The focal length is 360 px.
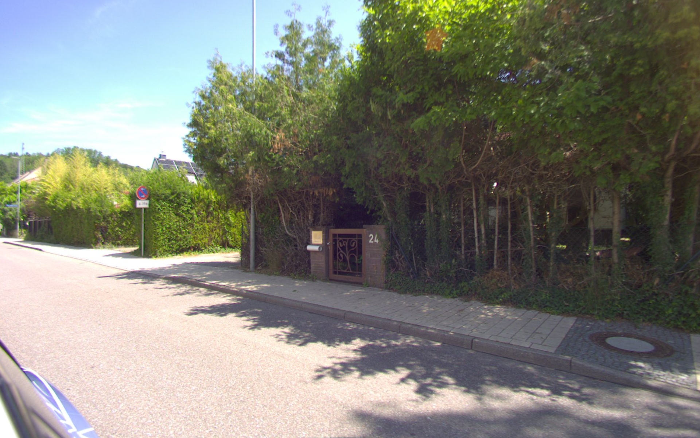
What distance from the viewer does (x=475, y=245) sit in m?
7.11

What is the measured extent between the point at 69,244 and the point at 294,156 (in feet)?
73.5

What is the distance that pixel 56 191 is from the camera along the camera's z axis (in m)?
26.3

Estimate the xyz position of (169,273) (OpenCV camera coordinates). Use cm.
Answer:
(-529, 162, 1097)

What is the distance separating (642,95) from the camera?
4160 millimetres

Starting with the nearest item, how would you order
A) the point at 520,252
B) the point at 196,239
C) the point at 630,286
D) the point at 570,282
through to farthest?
1. the point at 630,286
2. the point at 570,282
3. the point at 520,252
4. the point at 196,239

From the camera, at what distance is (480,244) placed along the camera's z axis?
7.05 meters

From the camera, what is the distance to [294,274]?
9.34 meters

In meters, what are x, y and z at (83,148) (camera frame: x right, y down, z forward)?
(-19.57, -5.03, 27.22)

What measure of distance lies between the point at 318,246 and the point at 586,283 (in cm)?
533

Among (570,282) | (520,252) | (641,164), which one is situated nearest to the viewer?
(641,164)

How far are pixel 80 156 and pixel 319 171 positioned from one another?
27.2m

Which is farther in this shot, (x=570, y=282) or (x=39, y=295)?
(x=39, y=295)

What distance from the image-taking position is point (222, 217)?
17109mm

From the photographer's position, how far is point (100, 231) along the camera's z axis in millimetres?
20312

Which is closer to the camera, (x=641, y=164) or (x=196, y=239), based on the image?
(x=641, y=164)

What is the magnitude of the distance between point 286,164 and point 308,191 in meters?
0.91

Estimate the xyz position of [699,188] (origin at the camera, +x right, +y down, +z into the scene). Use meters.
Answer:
(4.61, -0.36, 4.73)

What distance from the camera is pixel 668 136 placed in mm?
4518

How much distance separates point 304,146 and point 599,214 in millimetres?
5592

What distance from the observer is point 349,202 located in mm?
10214

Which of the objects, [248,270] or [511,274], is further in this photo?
[248,270]

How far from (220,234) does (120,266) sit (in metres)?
4.82
